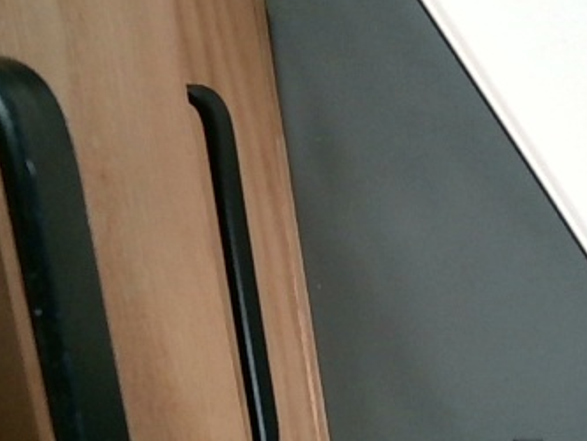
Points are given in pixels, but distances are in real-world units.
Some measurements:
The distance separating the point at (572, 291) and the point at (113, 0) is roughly 11 inches.
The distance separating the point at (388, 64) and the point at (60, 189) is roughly 11 inches.
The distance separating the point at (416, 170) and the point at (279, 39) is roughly 4 inches.
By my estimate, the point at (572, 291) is 14 inches from the camera.
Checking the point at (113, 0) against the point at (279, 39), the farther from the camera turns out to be the point at (279, 39).
